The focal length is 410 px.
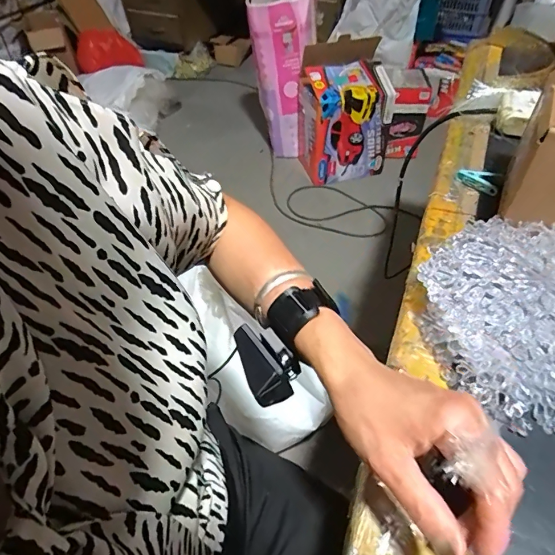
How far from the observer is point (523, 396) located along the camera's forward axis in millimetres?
313

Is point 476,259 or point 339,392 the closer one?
point 339,392

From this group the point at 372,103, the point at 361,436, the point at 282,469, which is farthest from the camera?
the point at 372,103

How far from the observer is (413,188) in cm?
156.9

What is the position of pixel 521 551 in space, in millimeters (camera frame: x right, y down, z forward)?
(152, 171, 258)

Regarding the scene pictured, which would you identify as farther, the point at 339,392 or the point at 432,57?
the point at 432,57

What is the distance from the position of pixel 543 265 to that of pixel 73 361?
35.3cm

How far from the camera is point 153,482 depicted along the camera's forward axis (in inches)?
8.57

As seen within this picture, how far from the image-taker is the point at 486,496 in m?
0.207

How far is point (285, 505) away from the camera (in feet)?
1.299

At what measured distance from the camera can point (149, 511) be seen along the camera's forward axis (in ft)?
0.711

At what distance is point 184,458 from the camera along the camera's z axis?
237mm

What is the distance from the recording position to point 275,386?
1.000ft

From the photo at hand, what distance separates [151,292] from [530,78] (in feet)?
2.359

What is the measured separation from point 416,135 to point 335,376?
1780 millimetres

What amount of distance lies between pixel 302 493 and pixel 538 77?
71.1 centimetres

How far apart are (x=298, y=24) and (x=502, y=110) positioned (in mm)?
1217

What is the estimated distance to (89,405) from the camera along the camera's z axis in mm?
194

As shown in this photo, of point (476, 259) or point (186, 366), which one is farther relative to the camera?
point (476, 259)

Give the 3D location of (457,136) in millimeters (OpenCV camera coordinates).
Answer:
(262, -206, 603)

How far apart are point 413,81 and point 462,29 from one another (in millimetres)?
766

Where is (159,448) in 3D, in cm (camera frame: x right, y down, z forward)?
(-6.3, 9.1, 22.1)

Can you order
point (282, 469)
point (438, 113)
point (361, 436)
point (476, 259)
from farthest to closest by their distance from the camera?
1. point (438, 113)
2. point (282, 469)
3. point (476, 259)
4. point (361, 436)
